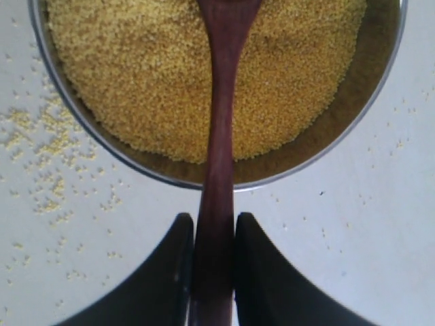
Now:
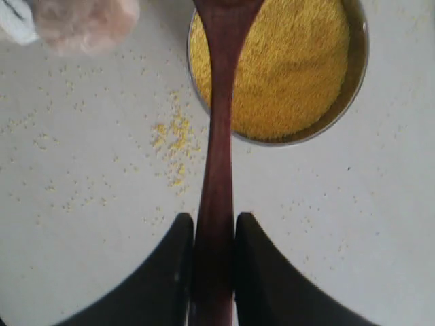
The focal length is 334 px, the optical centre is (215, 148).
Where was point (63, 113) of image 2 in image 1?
out of view
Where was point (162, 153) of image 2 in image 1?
[24, 159]
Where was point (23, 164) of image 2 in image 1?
out of view
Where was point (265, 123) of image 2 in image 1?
[202, 140]
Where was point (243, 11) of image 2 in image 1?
moved
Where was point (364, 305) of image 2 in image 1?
out of view
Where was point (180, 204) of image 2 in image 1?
[57, 238]
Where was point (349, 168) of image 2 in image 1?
[322, 192]
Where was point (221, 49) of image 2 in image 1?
moved
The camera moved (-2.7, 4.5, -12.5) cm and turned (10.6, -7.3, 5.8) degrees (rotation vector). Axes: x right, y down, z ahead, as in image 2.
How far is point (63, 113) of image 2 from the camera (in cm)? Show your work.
Same point in image 1: out of view, so can't triangulate
Depth by eye ≈ 29.8 cm
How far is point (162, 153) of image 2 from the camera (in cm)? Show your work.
Same point in image 1: (24, 159)
Lens distortion: small
Corrected for the turn = (24, 159) rotated by (-10.6, 7.3, -5.8) degrees = (78, 236)
Parallax in x = 78 − 162 = -84 px
Pixels from centre = 78 − 215 = -137 px
Depth = (focal length × move right − pixels from centre × move ahead) / parallax = (334 × (-2.7) − (-137) × (-12.5)) / (-84) = (-901.8 − 1712.5) / (-84) = -2614.3 / (-84) = 31.1 cm
